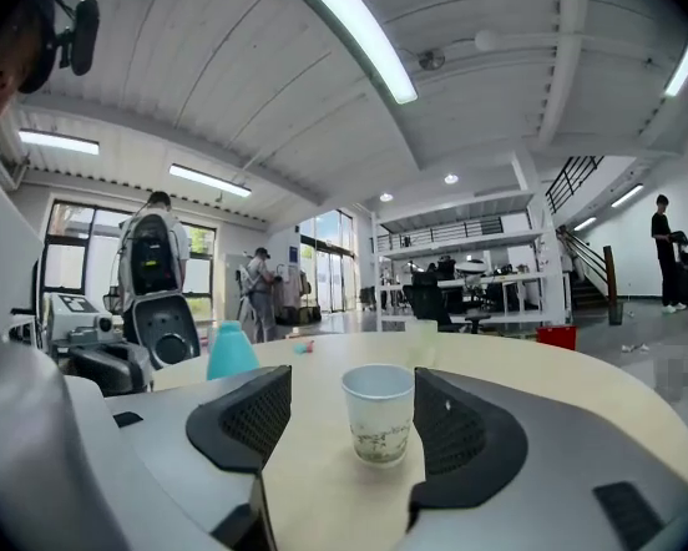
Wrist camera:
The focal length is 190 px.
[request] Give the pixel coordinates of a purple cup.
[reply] I don't see the purple cup anywhere in the frame.
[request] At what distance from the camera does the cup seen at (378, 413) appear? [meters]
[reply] ~0.14 meters
